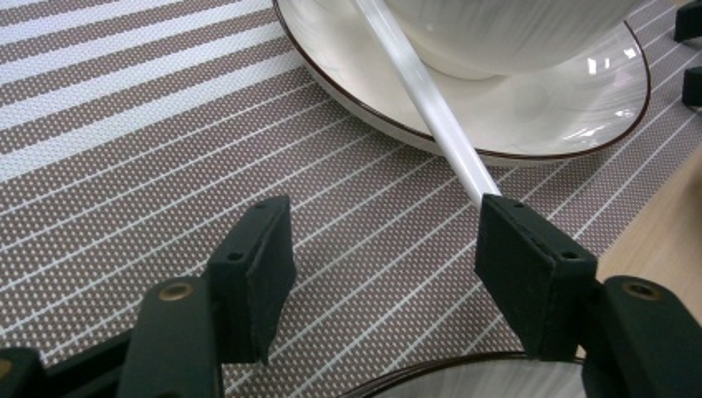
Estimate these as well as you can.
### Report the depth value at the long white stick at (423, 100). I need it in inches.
4.4 inches from the camera.

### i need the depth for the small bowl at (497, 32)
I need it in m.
Looks like 0.124 meters.

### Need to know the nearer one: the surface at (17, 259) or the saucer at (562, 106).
Looks like the surface at (17, 259).

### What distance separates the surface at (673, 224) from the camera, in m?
The camera is 0.166 meters from the surface at (673, 224).

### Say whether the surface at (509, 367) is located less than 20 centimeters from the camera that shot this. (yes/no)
yes

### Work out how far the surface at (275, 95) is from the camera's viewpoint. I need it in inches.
6.4 inches or so.

